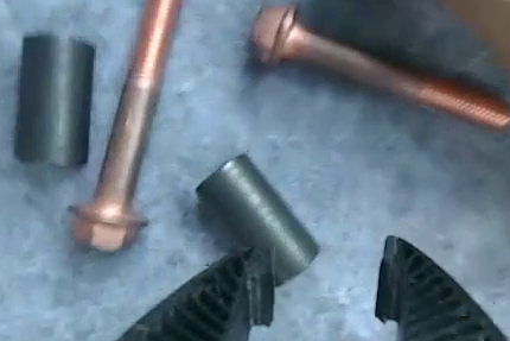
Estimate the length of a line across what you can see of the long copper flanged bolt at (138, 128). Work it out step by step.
Actual span ≈ 6.1 cm
Endpoints: (94, 249), (173, 36)
Span in the image = √((173 - 94)² + (249 - 36)²) = 227 px
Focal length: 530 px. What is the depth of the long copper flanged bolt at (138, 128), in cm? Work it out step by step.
Distance = focal length × actual span / span in the image = 530 × 6.1 / 227 = 14.2 cm
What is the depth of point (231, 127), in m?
0.153
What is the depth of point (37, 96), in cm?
13.7
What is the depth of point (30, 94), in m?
0.138
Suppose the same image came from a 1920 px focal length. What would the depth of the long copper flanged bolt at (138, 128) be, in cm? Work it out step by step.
Distance = focal length × actual span / span in the image = 1920 × 6.1 / 227 = 51.6 cm
